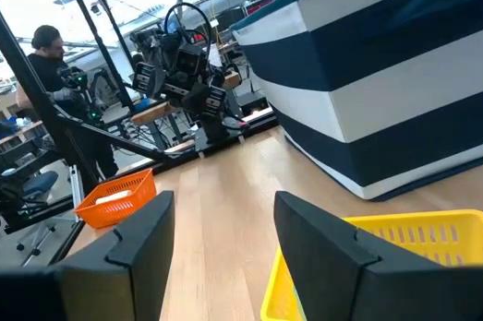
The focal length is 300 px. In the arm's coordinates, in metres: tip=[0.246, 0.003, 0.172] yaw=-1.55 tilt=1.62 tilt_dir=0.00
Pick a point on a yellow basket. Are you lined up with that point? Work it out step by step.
Yellow basket: at (451, 236)
Where the gripper would land if lowered straight down: below the image
Gap right in the image ~ 0.138 m
Gap up in the image ~ 0.103 m
Image right, in the arm's axes = (cos(yaw), sin(yaw)) = (cos(-1.55), sin(-1.55)) = (0.021, -1.000)
Image up, in the arm's axes = (-sin(yaw), cos(yaw)) = (1.000, 0.021)
Move = gap right * image right + gap up * image up = 0.138 * (0.021, -1.000) + 0.103 * (1.000, 0.021) = (0.106, -0.136) m
Target = tip + move = (0.246, 0.003) + (0.106, -0.136) = (0.352, -0.133) m
Distance to move = sqrt(0.106**2 + (-0.136)**2) = 0.172 m
Lined up (within 0.02 m)? 0.172 >= 0.02, so no
